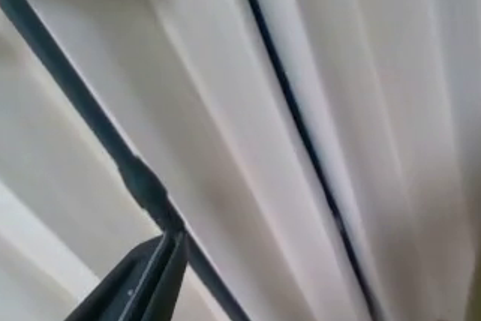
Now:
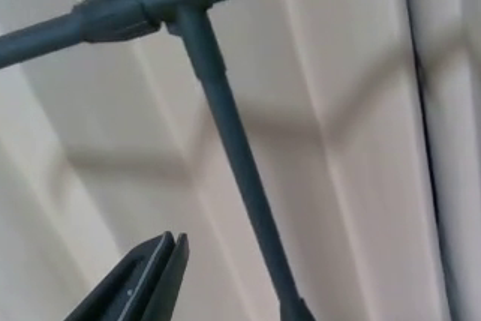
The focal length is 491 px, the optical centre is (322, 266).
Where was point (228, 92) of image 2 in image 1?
out of view
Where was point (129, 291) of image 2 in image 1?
on the gripper
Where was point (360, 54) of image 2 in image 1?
out of view
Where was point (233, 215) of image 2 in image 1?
hidden
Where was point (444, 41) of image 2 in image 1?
out of view
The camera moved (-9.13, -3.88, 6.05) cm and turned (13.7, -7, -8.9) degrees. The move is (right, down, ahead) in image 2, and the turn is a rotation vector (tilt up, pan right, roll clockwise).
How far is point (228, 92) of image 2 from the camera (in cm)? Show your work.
Match in image 1: out of view, so can't triangulate
Depth by eye ~ 39.2 cm
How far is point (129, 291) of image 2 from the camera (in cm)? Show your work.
Match in image 1: it moves with the camera, so can't triangulate
Depth by eye ~ 14.5 cm
